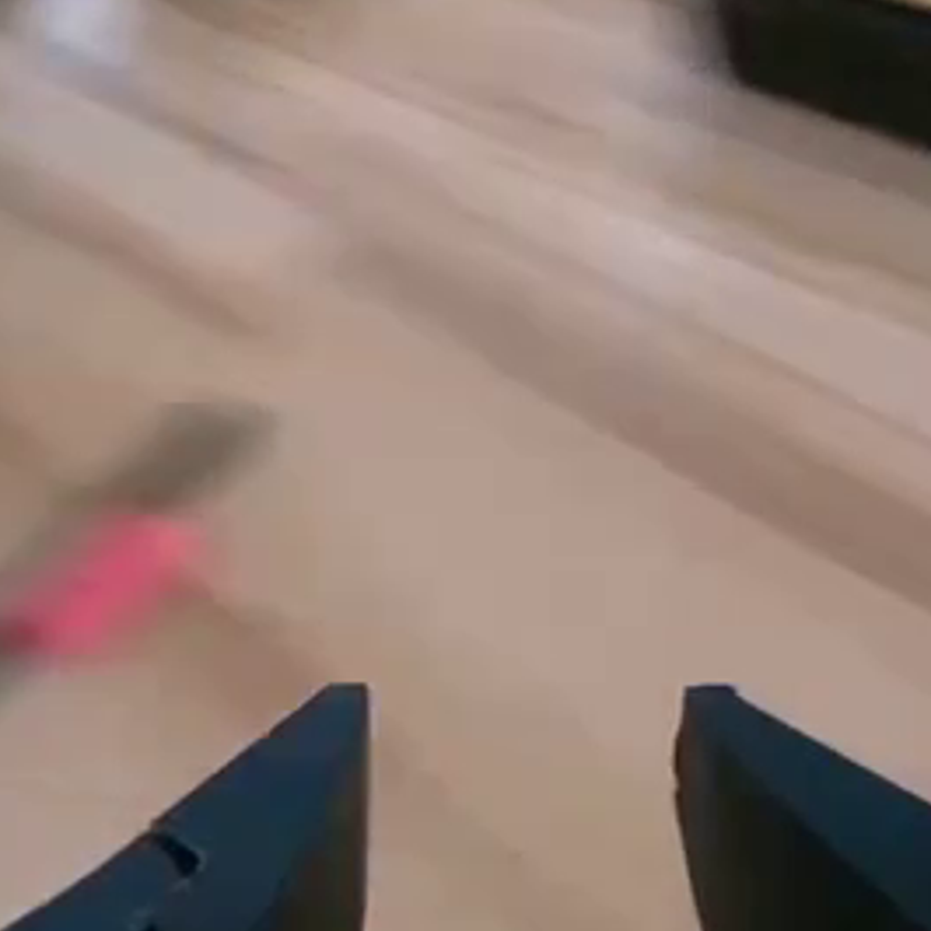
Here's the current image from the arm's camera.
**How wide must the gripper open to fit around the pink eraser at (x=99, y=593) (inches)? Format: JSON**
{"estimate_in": 1.0}

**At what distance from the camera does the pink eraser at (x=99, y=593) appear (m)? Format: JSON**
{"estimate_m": 0.304}

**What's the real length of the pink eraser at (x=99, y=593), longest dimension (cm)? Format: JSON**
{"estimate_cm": 5.5}

